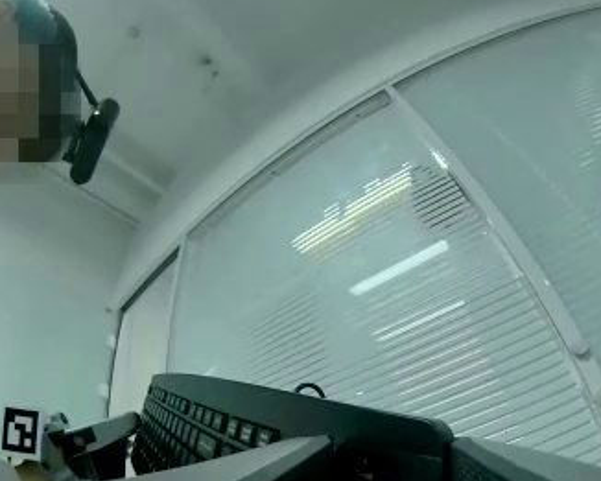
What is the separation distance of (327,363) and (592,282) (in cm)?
57.0

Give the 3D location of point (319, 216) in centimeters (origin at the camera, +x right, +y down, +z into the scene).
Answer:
(6.0, -7.7, 92.1)

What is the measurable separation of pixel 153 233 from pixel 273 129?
116.5 cm

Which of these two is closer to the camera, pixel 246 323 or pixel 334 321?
pixel 334 321

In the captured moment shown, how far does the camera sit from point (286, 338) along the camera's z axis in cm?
72.6

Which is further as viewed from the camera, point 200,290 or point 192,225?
point 192,225

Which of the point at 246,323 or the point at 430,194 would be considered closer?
the point at 430,194

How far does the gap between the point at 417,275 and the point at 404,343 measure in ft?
0.51

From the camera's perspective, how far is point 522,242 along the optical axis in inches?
16.76

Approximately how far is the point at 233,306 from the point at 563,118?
44.85 inches

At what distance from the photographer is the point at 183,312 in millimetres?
1212

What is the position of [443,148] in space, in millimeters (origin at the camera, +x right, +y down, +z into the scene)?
(373, -272, 705)

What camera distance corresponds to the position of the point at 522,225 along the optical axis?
0.44 metres

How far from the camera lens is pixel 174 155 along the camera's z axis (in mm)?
2391

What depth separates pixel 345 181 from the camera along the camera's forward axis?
93.9 cm

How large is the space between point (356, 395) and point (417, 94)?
3.353 ft

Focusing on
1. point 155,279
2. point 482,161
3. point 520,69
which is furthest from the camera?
point 155,279

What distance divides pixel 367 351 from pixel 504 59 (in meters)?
1.10

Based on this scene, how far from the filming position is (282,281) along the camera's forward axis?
86.5 cm

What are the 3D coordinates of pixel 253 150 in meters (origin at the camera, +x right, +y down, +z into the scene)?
(-0.259, -0.480, 1.568)

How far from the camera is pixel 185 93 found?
2.11m

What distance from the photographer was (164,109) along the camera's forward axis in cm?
217.6

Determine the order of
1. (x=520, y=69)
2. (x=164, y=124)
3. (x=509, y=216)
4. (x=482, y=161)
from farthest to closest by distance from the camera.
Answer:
1. (x=164, y=124)
2. (x=520, y=69)
3. (x=482, y=161)
4. (x=509, y=216)
